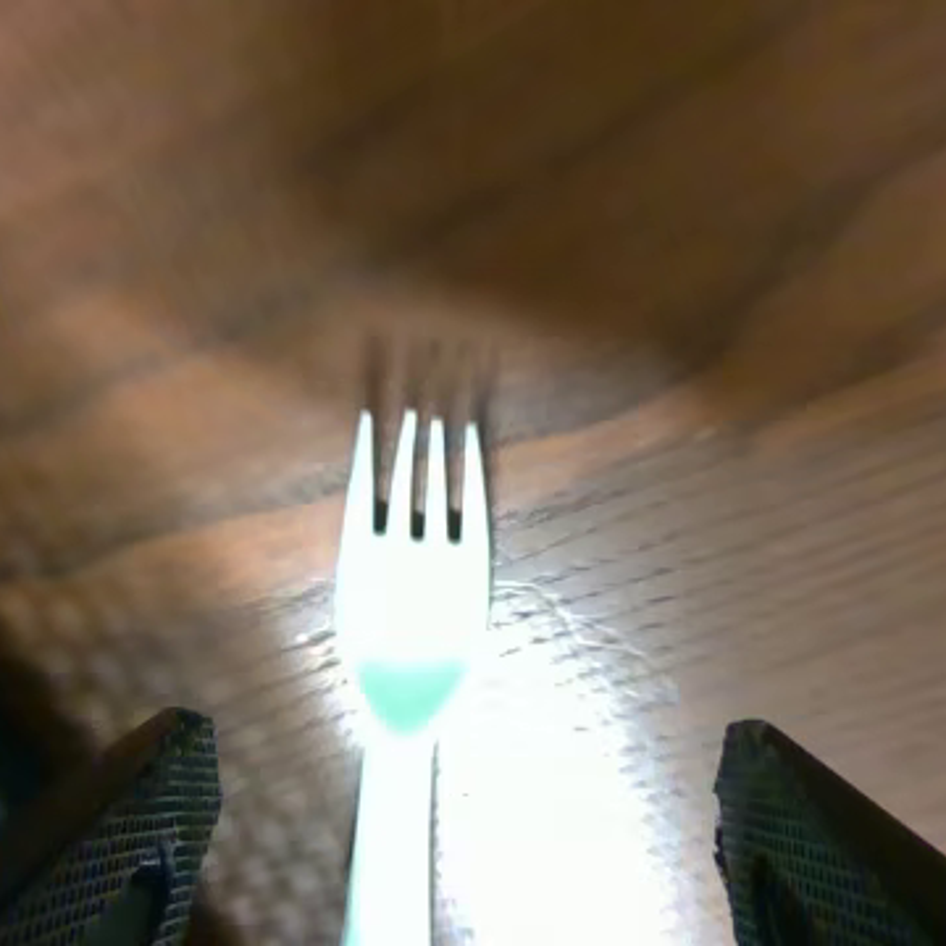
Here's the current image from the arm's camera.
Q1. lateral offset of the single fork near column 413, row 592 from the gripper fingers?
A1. About 0.8 cm left, I think.

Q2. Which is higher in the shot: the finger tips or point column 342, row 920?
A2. In the shot, the finger tips appear higher than point column 342, row 920.

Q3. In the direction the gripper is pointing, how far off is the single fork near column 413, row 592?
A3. 5.2 cm in the pointing direction.

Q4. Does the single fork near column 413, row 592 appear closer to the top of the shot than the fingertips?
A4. Yes.

